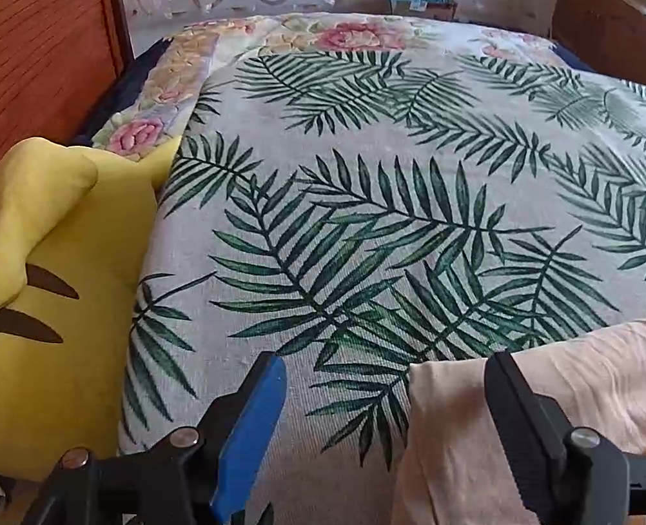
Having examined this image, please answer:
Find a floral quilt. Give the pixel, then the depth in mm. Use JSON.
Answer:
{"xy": [342, 37], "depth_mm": 1063}

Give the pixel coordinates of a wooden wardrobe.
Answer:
[7, 24]

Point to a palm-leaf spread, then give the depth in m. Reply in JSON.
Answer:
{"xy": [427, 191], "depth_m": 0.217}

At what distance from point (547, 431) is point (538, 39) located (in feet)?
5.471

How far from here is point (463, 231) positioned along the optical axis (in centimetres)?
19.7

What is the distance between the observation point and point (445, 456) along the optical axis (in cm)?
11.2

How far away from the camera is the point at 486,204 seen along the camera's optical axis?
0.209 meters

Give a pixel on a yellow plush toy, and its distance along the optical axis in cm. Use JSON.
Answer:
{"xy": [46, 307], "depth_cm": 29.2}

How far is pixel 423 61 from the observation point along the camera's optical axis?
1.092 ft

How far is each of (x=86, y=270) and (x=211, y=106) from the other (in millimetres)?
207

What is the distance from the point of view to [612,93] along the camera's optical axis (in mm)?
322

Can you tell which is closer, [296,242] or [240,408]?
[240,408]

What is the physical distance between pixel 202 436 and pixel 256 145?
0.670ft

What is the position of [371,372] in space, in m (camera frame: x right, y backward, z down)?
(0.018, -0.154, 0.044)

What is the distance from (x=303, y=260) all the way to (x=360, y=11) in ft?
6.559

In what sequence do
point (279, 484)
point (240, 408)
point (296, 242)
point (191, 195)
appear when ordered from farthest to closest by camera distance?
point (191, 195), point (296, 242), point (279, 484), point (240, 408)

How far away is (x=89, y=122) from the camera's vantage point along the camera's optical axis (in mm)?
751

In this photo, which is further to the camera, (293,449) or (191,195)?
(191,195)

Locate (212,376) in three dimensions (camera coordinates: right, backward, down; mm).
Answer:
(-46, -154, 46)

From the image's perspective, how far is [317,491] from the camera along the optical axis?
0.409 feet

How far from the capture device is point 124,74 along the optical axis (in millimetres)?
921
